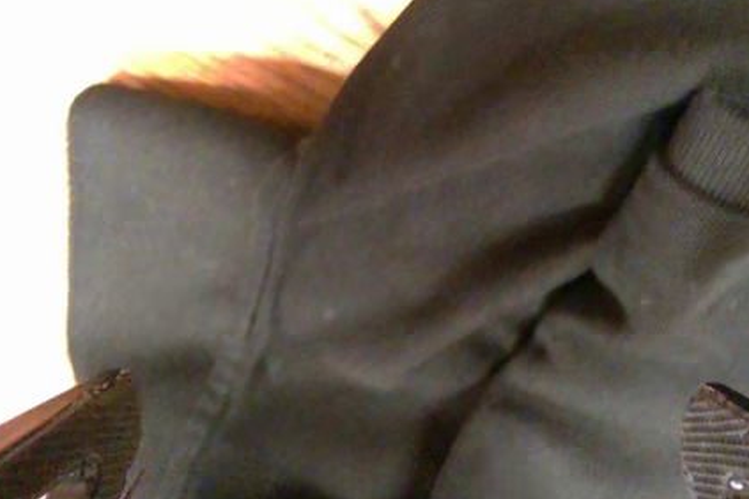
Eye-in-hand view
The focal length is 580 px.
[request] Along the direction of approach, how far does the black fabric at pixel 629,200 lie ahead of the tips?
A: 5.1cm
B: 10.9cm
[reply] A
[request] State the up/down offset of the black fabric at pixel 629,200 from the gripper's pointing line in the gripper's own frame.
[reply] up: 1.3cm
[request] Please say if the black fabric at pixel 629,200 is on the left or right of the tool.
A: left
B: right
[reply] B
